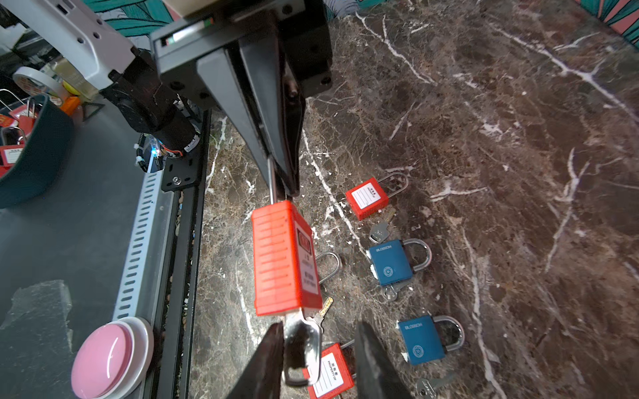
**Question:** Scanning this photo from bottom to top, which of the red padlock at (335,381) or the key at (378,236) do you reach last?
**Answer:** the key

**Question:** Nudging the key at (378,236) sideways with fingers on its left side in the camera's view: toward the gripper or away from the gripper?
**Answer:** away from the gripper

